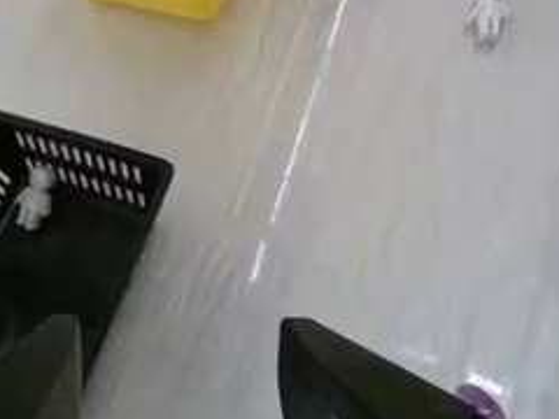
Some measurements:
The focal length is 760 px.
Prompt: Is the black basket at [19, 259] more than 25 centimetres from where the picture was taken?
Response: Yes.

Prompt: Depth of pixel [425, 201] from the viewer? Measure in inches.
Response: 16.4 inches or so.

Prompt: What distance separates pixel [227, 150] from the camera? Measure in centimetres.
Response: I'd say 42.8 centimetres.

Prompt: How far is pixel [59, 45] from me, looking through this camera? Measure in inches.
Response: I'd say 18.0 inches.

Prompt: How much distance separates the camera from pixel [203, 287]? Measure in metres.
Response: Pixel [203, 287] sits about 0.399 metres away.

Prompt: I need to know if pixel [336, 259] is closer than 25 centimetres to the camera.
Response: No.

